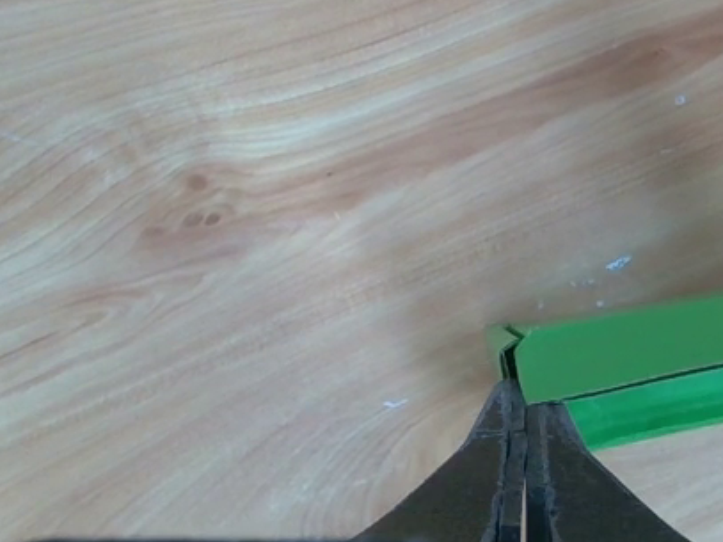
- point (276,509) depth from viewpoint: 22.9 centimeters
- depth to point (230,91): 23.7 centimeters
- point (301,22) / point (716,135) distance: 12.9 centimeters
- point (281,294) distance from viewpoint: 23.2 centimeters
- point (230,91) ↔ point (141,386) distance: 8.8 centimeters
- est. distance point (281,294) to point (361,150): 4.8 centimeters
